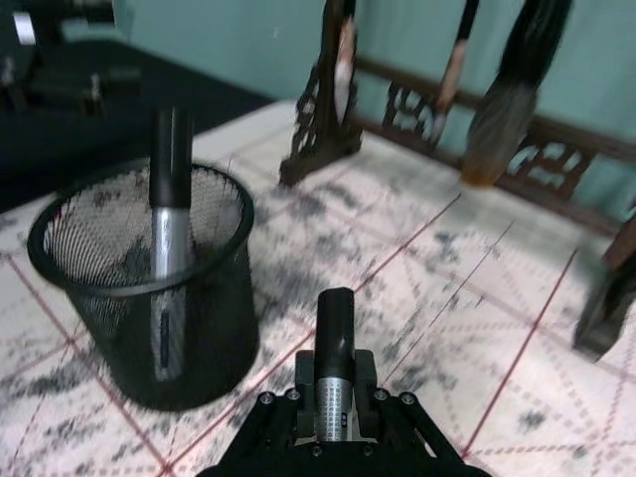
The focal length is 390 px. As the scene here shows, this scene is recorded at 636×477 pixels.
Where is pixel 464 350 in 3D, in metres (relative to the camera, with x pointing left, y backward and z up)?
(-0.089, -0.233, -0.067)

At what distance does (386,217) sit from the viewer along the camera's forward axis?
32.4 centimetres

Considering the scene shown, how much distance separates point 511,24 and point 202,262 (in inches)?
12.57

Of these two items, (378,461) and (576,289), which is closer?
(378,461)

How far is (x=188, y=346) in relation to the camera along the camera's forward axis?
0.17 metres

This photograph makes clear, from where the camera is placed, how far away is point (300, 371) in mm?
153

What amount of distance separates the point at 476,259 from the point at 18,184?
0.39 meters

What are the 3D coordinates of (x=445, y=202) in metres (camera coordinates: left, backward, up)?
(-0.114, -0.343, 0.032)

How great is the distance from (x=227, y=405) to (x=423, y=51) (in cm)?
34.6

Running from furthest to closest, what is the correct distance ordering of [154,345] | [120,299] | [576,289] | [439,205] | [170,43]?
1. [170,43]
2. [439,205]
3. [576,289]
4. [154,345]
5. [120,299]

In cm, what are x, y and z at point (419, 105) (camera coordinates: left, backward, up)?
(-7.6, -28.5, 9.7)

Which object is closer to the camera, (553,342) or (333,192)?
(553,342)

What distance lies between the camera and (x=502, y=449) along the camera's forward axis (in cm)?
19.2

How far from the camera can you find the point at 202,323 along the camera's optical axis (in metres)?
0.17

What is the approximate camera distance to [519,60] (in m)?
0.20

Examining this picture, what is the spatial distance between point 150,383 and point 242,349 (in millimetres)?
47

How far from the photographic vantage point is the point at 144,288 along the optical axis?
0.14 metres

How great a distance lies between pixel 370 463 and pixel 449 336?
0.15m

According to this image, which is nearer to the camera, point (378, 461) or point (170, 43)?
point (378, 461)

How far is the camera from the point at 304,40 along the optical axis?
0.45 meters

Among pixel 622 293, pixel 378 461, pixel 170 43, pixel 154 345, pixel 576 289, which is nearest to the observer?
pixel 378 461

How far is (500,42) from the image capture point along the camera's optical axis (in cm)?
32.5

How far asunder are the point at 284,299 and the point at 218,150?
0.21m
